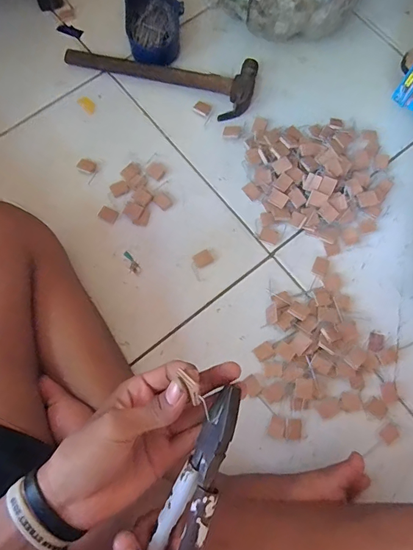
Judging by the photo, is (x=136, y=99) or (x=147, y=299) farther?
(x=136, y=99)

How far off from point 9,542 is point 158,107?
56.0cm

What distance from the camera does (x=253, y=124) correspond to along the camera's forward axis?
609mm

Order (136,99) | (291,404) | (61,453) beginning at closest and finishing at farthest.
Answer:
(61,453) → (291,404) → (136,99)

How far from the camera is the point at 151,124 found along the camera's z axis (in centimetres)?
61.0

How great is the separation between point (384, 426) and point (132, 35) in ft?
2.214

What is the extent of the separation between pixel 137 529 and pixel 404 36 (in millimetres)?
835

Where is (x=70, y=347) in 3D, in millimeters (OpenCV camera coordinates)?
(-153, 81, 457)

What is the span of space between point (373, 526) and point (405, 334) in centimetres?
24.2

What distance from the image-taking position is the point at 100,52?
2.143 feet

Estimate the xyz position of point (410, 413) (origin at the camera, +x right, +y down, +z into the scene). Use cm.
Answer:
(25.2, 17.1, 50.3)

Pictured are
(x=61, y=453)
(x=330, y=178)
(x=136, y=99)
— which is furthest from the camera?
(x=136, y=99)

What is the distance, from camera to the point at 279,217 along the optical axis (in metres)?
0.566

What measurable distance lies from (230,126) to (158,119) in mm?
109

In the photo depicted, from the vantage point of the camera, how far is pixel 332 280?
21.65 inches

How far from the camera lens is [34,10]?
2.151 ft

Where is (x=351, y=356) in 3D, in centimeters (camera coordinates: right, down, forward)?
(18.3, 10.3, 51.5)

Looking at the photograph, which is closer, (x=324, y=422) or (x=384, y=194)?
(x=324, y=422)

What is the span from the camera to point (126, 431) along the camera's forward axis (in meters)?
0.290

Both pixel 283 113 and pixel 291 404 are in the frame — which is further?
pixel 283 113

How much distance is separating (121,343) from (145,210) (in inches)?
7.36

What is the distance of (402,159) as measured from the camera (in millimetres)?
604

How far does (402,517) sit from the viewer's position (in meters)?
0.392
